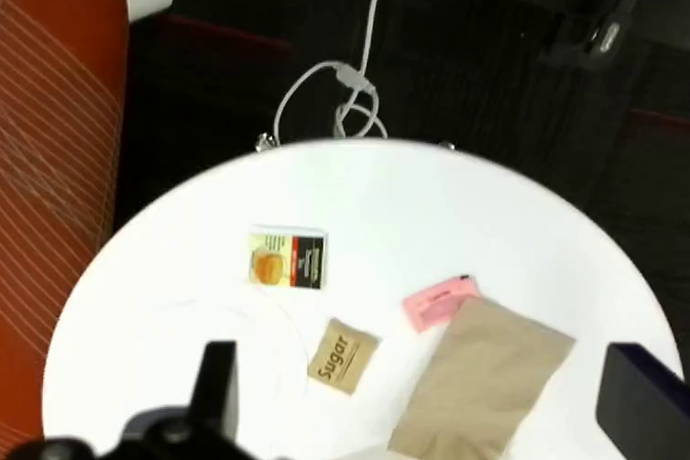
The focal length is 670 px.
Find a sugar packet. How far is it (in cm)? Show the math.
Location: (345, 355)
Edges: (319, 346), (366, 367)
Size in pixels = sqrt((366 - 319)^2 + (367 - 346)^2) = 51 px
True size ≈ 4.7 cm
Depth = focal length * true size / size in pixels = 670 * 4.7 / 51 = 61.7 cm
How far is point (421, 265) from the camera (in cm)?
56.8
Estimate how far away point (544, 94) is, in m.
1.203
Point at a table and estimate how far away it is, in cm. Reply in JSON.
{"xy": [432, 194], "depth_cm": 54.5}
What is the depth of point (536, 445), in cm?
63.1
